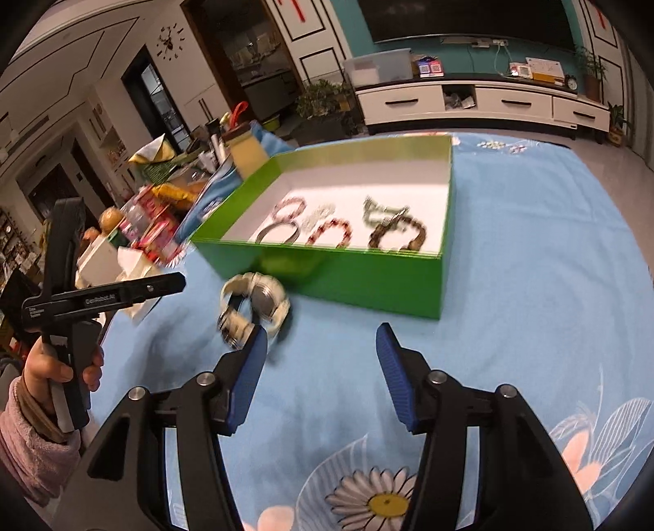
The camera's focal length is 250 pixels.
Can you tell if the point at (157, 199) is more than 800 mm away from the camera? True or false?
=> false
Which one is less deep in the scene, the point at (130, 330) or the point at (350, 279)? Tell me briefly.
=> Closer: the point at (350, 279)
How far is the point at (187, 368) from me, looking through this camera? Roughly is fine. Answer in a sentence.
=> It's roughly 231 mm from the lens.
